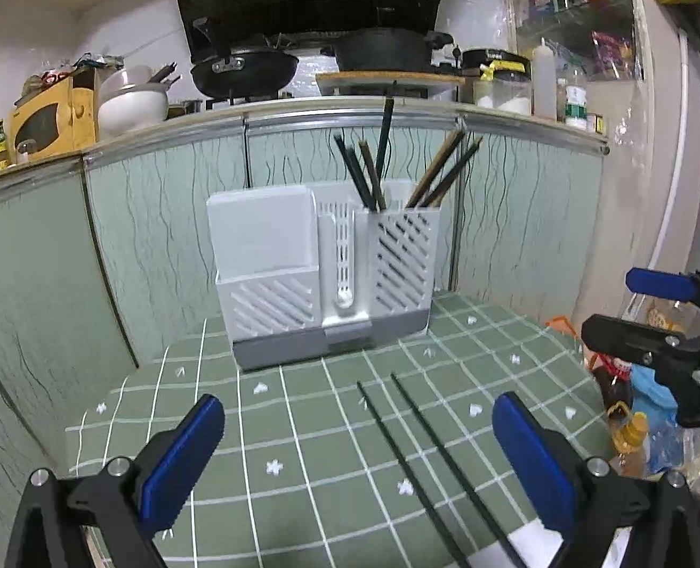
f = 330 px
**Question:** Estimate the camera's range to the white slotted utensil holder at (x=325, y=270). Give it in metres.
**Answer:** 0.334 metres.

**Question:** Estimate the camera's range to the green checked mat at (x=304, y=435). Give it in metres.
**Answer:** 0.264 metres.

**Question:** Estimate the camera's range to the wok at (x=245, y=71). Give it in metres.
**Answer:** 0.704 metres.

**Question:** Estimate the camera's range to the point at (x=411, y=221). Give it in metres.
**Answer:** 0.332 metres.

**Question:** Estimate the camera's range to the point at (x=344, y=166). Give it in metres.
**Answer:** 0.646 metres.

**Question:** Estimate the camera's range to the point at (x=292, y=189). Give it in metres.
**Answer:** 0.325 metres.

